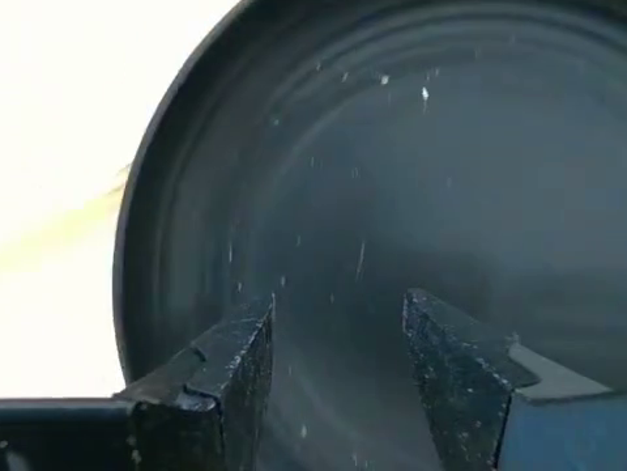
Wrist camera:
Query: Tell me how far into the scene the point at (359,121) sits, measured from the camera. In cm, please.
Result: 13.5
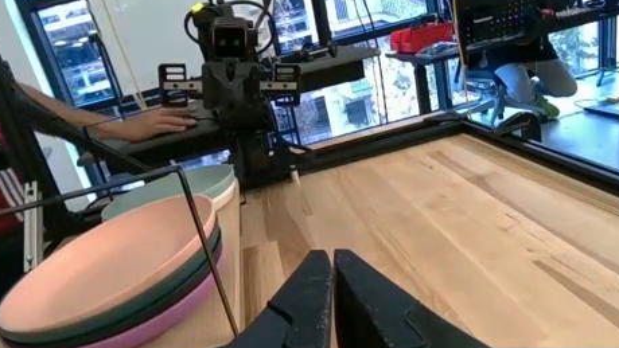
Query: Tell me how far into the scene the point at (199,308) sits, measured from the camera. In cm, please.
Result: 34.9
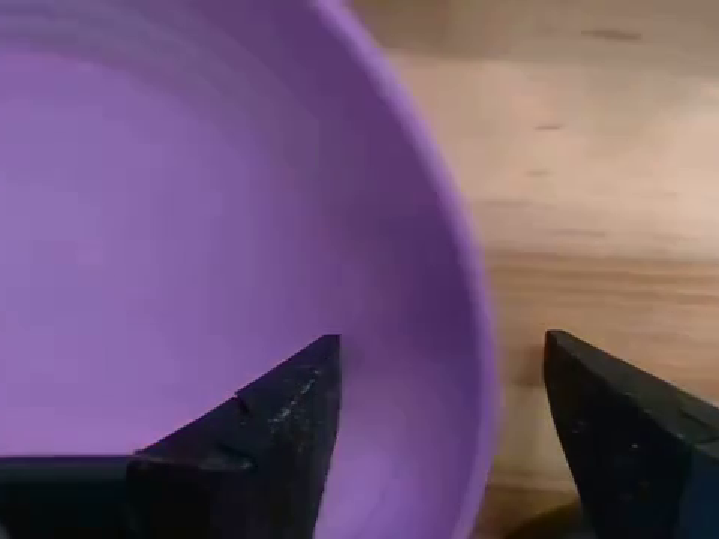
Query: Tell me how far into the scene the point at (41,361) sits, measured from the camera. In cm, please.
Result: 12.8
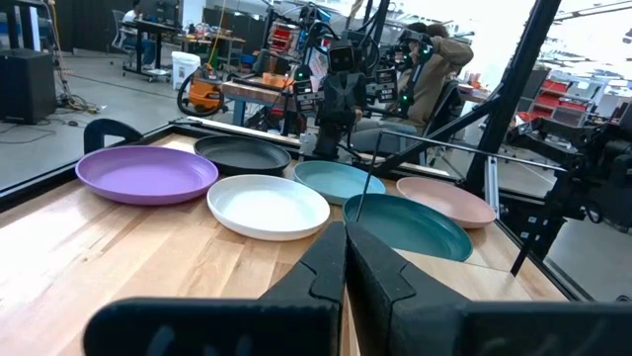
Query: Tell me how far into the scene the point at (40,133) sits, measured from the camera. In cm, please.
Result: 270.5
